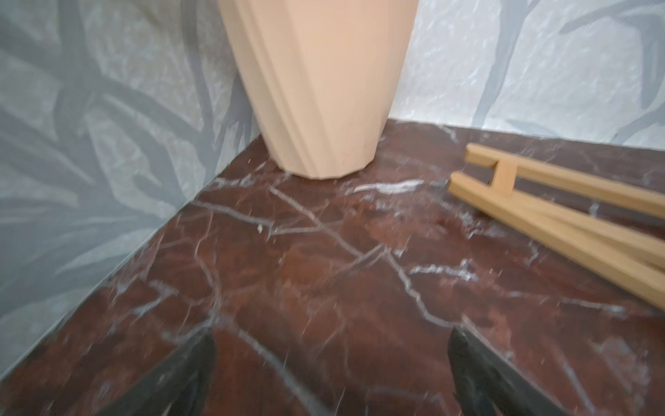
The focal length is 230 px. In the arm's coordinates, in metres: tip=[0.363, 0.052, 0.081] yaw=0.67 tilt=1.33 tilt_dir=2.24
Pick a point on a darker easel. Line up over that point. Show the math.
Darker easel: pixel (561, 212)
Where the gripper would land: (333, 391)
Error right in the picture ≈ 0.226 m
Error up in the picture ≈ 0.129 m
Picture right, in the arm's axes = (cos(yaw), sin(yaw)) = (cos(0.67), sin(0.67)) = (0.784, 0.621)
Picture up, in the arm's axes = (-sin(yaw), cos(yaw)) = (-0.621, 0.784)
Move = error right · picture right + error up · picture up = 0.226 · (0.784, 0.621) + 0.129 · (-0.621, 0.784) = (0.097, 0.241) m
Goal = tip + move = (0.363, 0.052) + (0.097, 0.241) = (0.460, 0.293) m
Distance to move = √(0.097² + 0.241²) = 0.260 m
Lined up to begin with (within 0.02 m)? 0.260 ≥ 0.02, so no
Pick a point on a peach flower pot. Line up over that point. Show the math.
Peach flower pot: pixel (320, 90)
Where the gripper would land: (333, 391)
Error right in the picture ≈ -0.008 m
Error up in the picture ≈ 0.178 m
Picture right, in the arm's axes = (cos(yaw), sin(yaw)) = (cos(0.67), sin(0.67)) = (0.784, 0.621)
Picture up, in the arm's axes = (-sin(yaw), cos(yaw)) = (-0.621, 0.784)
Move = error right · picture right + error up · picture up = -0.008 · (0.784, 0.621) + 0.178 · (-0.621, 0.784) = (-0.117, 0.135) m
Goal = tip + move = (0.363, 0.052) + (-0.117, 0.135) = (0.246, 0.187) m
Distance to move = √((-0.117)² + 0.135²) = 0.179 m
Lined up to begin with (within 0.02 m)? 0.179 ≥ 0.02, so no
